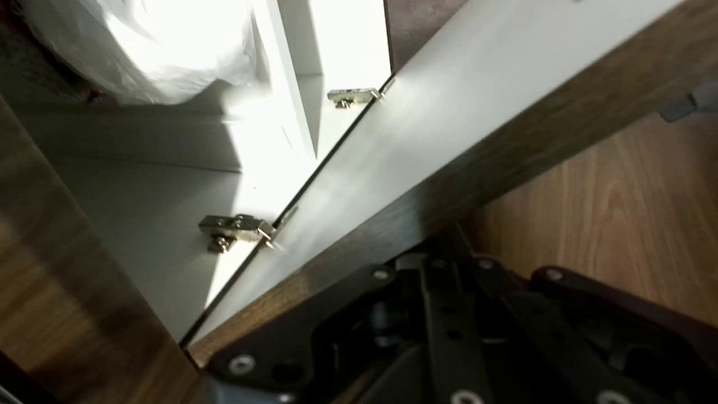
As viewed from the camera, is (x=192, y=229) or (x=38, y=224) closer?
(x=38, y=224)

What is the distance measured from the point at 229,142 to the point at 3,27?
0.811 ft

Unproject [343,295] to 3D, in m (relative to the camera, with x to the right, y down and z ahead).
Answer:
(-0.005, 0.024, 0.110)

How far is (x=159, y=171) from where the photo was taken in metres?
0.564

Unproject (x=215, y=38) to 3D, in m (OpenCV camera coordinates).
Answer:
(-0.127, -0.143, 0.357)

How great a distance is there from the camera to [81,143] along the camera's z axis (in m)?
0.625

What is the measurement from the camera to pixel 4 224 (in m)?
0.192

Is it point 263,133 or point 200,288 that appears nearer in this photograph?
point 200,288

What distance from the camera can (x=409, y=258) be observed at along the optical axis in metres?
0.138

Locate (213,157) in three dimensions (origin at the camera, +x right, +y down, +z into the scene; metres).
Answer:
(-0.188, -0.058, 0.523)

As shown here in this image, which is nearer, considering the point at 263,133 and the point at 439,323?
the point at 439,323

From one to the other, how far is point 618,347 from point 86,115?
67.0 centimetres

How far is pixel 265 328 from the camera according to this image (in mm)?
97

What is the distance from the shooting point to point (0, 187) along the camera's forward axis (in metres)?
0.191

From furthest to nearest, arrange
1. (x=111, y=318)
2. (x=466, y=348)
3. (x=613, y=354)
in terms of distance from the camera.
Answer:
(x=111, y=318), (x=613, y=354), (x=466, y=348)

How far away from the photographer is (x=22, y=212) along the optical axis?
0.654ft

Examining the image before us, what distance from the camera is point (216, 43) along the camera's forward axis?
0.359 m

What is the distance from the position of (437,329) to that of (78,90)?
490 mm

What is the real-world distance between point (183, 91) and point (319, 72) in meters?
0.379

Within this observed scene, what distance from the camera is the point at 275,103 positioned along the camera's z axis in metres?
0.450

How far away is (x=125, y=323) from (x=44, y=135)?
0.556 m

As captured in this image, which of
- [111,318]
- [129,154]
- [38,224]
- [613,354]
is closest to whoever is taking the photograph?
[613,354]

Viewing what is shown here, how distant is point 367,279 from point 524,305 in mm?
42
